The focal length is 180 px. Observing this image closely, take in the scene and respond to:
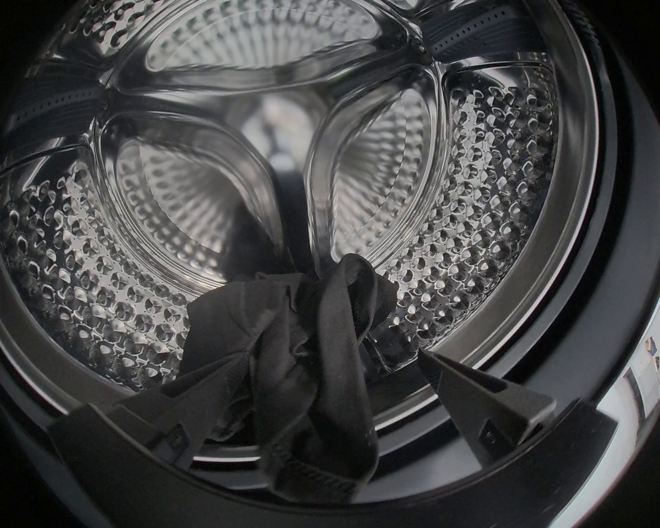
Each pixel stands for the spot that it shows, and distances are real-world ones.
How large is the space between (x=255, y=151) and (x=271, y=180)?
0.116ft

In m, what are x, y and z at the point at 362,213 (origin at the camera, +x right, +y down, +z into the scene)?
(0.049, -0.076, 0.262)

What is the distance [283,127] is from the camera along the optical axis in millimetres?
150

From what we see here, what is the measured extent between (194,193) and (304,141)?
13.9cm

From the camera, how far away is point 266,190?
0.606 ft

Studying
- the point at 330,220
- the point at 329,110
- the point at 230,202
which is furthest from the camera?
the point at 330,220

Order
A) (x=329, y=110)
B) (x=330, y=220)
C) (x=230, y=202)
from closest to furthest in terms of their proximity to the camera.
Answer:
(x=329, y=110), (x=230, y=202), (x=330, y=220)

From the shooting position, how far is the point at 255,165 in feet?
0.54

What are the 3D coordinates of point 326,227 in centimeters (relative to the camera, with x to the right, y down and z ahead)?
(-0.5, -5.1, 24.1)

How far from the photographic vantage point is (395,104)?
0.17 m

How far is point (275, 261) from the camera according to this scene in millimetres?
249

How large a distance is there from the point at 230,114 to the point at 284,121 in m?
0.06

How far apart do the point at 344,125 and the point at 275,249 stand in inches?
6.96

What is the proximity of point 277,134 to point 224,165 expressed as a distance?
65mm

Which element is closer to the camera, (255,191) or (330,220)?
(255,191)

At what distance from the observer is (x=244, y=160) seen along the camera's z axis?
159 mm

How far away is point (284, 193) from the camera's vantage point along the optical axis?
0.627 ft

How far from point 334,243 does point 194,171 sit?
20.8cm

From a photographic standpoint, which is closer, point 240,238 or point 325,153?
point 325,153

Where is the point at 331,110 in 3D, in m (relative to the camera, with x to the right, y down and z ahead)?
(0.002, -0.160, 0.150)

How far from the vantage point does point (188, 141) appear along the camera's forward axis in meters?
0.13

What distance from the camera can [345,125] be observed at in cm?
16.7

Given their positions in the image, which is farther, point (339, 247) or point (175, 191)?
point (339, 247)
